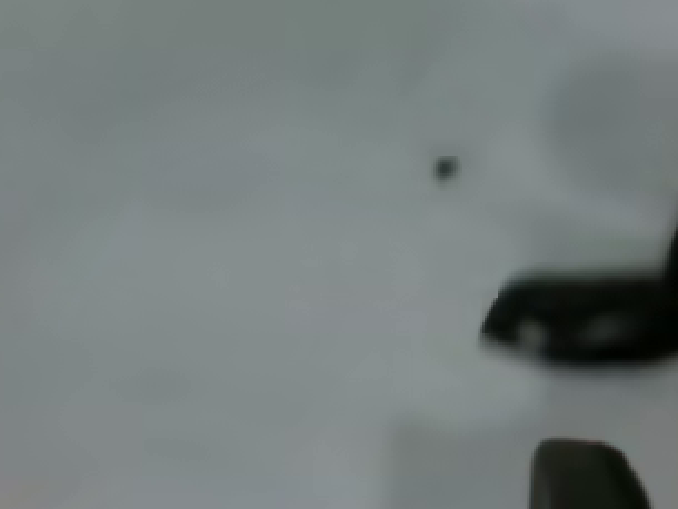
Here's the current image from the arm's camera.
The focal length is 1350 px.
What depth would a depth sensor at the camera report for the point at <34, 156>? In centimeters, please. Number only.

28.2

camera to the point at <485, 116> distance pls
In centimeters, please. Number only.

26.8

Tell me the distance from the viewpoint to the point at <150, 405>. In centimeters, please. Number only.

27.9

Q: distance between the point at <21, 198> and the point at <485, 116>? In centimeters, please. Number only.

9.8

